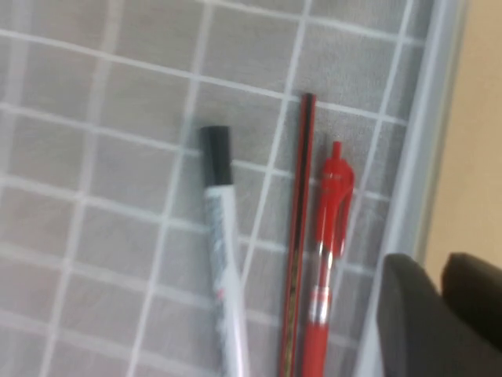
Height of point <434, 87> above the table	2 cm.
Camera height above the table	25 cm.
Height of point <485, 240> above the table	3 cm.
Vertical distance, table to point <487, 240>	3 cm.
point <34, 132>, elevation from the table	0 cm.
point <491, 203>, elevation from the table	3 cm.
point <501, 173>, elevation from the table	3 cm.
